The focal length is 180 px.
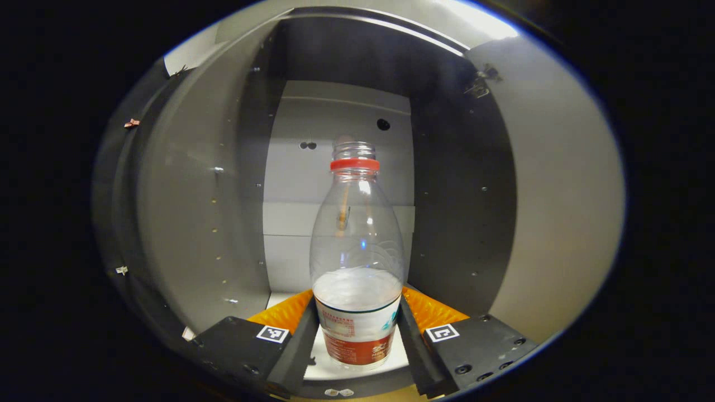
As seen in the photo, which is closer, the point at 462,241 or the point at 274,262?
the point at 462,241

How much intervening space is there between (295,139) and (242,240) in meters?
0.266

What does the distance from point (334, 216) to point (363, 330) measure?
0.089 m

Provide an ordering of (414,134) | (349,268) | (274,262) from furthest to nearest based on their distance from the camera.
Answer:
(414,134)
(274,262)
(349,268)

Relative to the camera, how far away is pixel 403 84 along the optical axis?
354 millimetres

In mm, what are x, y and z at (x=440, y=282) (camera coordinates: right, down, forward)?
(178, 187, 309)

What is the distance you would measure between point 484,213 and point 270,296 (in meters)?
0.469

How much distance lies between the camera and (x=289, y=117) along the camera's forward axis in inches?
13.96

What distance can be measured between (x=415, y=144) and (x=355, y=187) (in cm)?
39.3

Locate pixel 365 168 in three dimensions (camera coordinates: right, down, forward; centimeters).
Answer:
(0.6, -2.3, 10.5)

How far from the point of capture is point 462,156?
0.889 ft

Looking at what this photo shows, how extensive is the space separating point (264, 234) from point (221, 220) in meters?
0.197

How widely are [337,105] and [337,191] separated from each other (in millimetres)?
386

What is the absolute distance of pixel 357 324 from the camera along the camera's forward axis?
0.293ft

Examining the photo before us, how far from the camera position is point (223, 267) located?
5.83 inches

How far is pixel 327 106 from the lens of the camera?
0.376 metres

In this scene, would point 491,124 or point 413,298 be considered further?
point 491,124

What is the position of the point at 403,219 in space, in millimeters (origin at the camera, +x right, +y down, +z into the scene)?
(118, 46, 424)

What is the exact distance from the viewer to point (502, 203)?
0.623ft

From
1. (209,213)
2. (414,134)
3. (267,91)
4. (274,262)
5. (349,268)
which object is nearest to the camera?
(349,268)

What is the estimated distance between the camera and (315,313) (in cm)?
10.6

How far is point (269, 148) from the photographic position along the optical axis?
345 mm

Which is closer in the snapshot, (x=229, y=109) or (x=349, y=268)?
(x=349, y=268)
